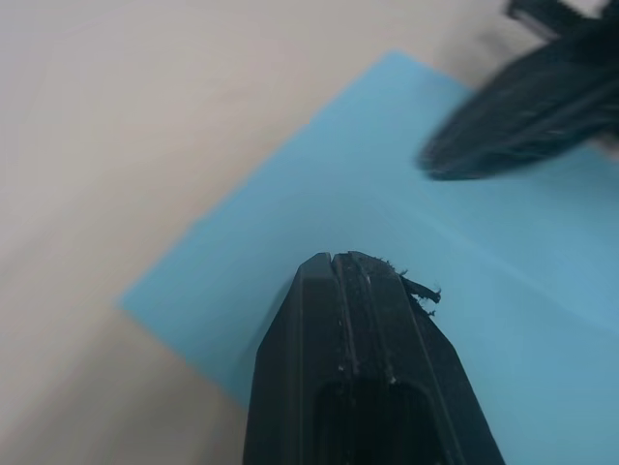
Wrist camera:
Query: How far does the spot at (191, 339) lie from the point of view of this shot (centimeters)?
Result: Roughly 8.5 centimeters
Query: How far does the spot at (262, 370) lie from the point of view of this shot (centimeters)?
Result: Roughly 6.4 centimeters
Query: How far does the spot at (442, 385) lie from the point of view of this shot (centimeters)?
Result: Roughly 5.8 centimeters
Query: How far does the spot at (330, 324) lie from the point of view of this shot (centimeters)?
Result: Roughly 6.3 centimeters
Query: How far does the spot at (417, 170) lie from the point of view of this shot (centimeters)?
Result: Roughly 11.9 centimeters
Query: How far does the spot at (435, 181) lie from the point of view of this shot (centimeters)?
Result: Roughly 11.7 centimeters
